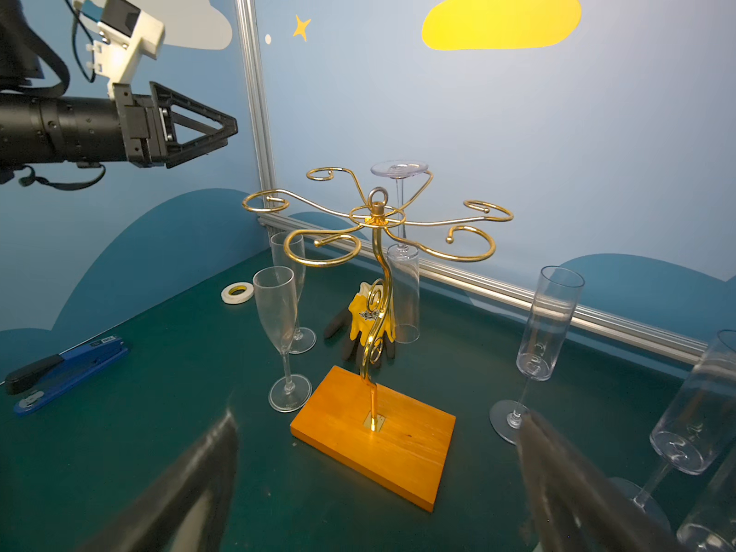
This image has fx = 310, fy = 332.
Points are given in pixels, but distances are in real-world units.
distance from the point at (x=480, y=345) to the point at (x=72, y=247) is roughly 83.5 cm
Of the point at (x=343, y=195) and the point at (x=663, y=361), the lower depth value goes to the point at (x=663, y=361).
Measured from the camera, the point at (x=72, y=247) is 62.4 cm away.
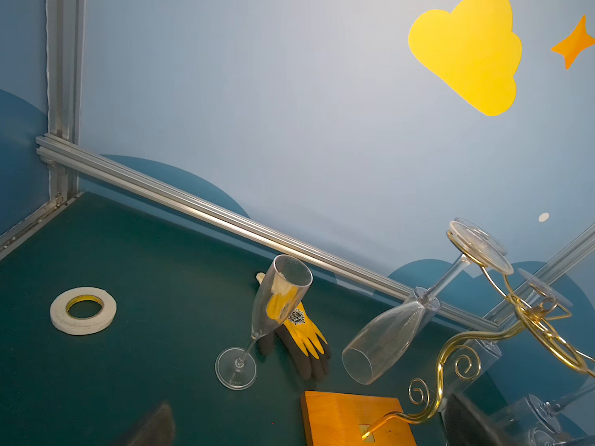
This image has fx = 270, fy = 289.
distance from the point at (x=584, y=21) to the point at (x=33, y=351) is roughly 93.6 cm
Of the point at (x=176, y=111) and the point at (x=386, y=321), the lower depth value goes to the point at (x=386, y=321).
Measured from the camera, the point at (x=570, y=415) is 59.6 cm away.
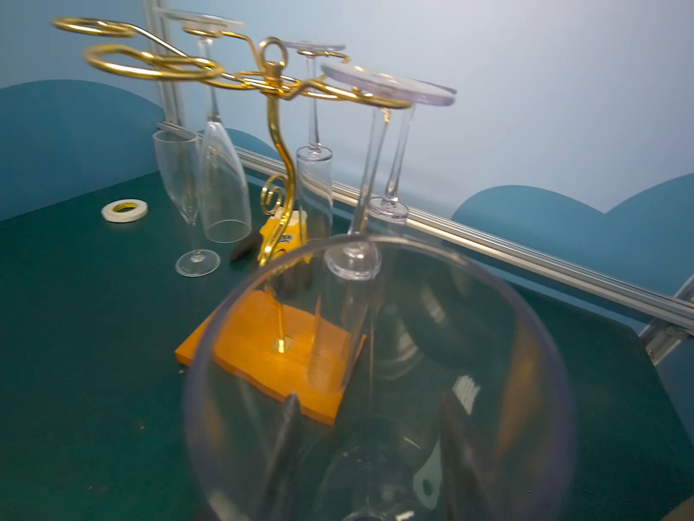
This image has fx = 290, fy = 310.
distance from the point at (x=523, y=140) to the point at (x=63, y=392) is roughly 72.0 cm
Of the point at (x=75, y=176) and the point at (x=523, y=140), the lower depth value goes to the point at (x=523, y=140).
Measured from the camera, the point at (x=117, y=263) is 50.6 cm away.
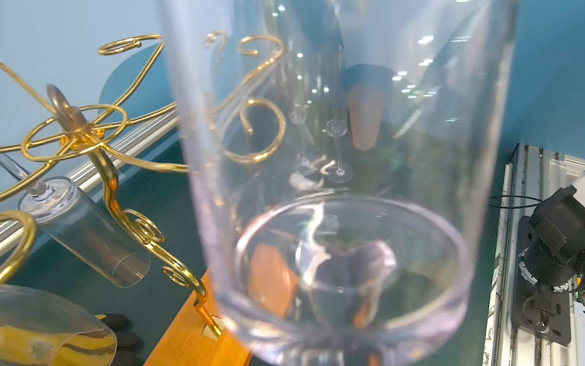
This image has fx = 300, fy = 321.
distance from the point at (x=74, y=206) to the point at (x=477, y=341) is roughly 48.4 cm
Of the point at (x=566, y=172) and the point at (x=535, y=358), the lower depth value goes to the point at (x=535, y=358).
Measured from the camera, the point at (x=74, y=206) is 30.4 cm away.
